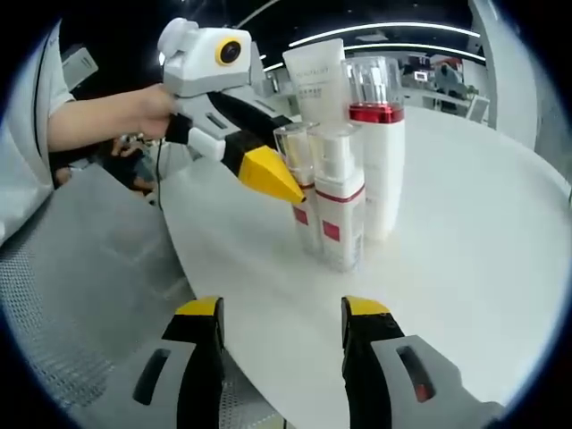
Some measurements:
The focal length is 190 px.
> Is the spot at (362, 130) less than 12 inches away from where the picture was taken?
yes
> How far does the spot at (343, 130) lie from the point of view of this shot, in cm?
Roughly 9.7 centimeters.
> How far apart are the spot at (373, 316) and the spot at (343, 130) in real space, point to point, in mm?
They're about 102 millimeters apart.
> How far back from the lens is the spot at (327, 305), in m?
About 0.141 meters from the camera.
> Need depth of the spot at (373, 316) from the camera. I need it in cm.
Estimated at 7.8 centimeters.
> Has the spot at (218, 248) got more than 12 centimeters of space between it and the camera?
yes
